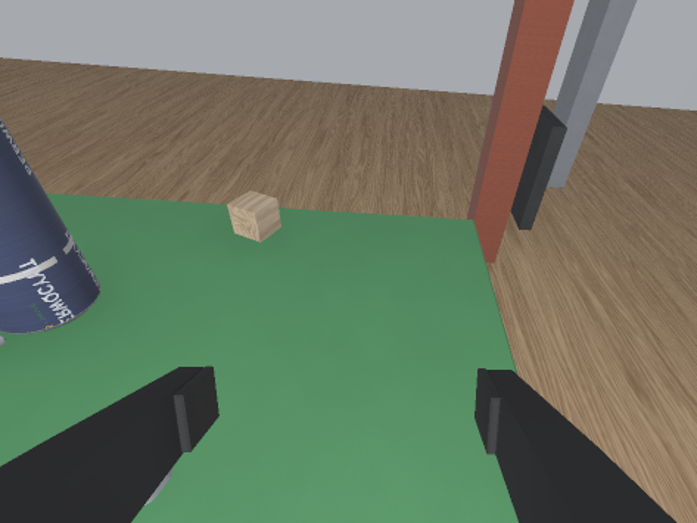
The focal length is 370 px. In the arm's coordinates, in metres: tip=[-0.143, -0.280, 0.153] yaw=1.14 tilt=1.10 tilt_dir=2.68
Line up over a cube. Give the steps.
Cube: pixel (255, 215)
Where the gripper would land if it went straight down: (350, 512)
Offset right in the picture ≈ -0.089 m
Offset up in the picture ≈ 0.188 m
Picture right, in the arm's axes = (cos(yaw), sin(yaw)) = (cos(1.14), sin(1.14)) = (0.418, 0.909)
Picture up, in the arm's axes = (-sin(yaw), cos(yaw)) = (-0.909, 0.418)
Move = offset right × picture right + offset up × picture up = -0.089 × (0.418, 0.909) + 0.188 × (-0.909, 0.418) = (-0.208, -0.002) m
New position = tip + move = (-0.143, -0.280) + (-0.208, -0.002) = (-0.351, -0.282) m
Length of the move = √((-0.208)² + (-0.002)²) = 0.208 m
Lined up before moving (within 0.02 m)? 0.208 ≥ 0.02, so no
